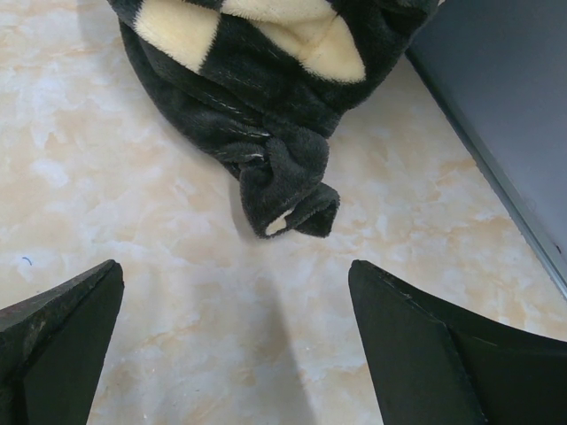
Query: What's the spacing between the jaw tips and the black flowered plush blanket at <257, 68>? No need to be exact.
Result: roughly 11 cm
